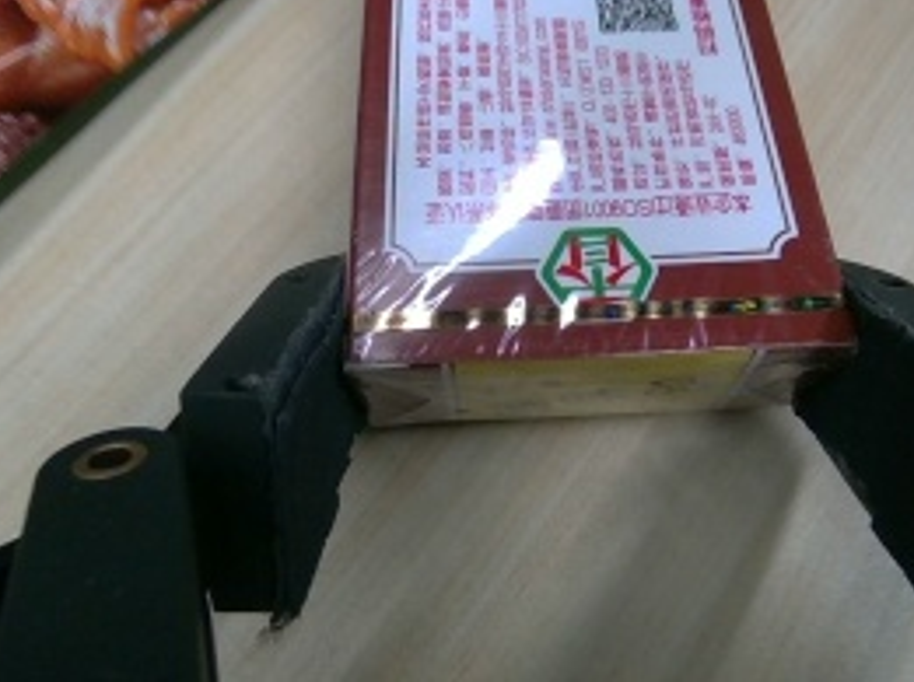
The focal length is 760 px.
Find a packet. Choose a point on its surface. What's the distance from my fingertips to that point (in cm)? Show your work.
Where the fingertips would meet: pixel (583, 313), depth ≈ 11.4 cm
Packet: pixel (593, 267), depth ≈ 7.9 cm
Forward = object depth - fingertip depth = 7.9 - 11.4 = -3.5 cm
Right of the fingertips ≈ -0.2 cm
Down from the fingertips ≈ -0.7 cm
Distance = √(forward² + right² + down²) = √((-3.5)² + (-0.2)² + (-0.7)²) = 3.6 cm
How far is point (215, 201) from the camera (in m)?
0.125
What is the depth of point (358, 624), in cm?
9.9
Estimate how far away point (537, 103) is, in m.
0.088
